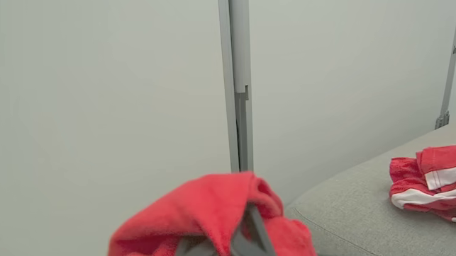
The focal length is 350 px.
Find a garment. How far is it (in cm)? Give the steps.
Position in the image: (449, 182)
Opposite edges: (451, 146), (451, 220)
Size in pixels = 220 − 146 = 74 px
Real size ≈ 10.5 cm
Distance from the camera = focal length × real size / size in pixels = 350 × 10.5 / 74 = 49.7 cm
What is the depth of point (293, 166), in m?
0.981
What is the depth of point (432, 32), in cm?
117.3
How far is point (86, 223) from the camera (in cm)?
65.5
